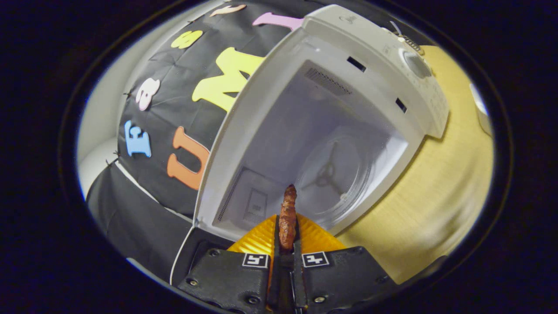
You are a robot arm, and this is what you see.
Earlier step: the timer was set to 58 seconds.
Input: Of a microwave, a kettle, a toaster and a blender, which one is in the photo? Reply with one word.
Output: Microwave
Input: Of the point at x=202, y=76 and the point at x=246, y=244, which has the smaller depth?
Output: the point at x=246, y=244
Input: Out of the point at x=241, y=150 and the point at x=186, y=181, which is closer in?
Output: the point at x=241, y=150
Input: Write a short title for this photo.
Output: Gripper at an open microwave
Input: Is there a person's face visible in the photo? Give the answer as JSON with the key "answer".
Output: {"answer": "no"}
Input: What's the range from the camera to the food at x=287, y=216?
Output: roughly 0.111 m
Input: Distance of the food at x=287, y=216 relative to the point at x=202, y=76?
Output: roughly 0.776 m
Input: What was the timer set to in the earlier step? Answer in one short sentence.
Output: The timer was set to 58 seconds.
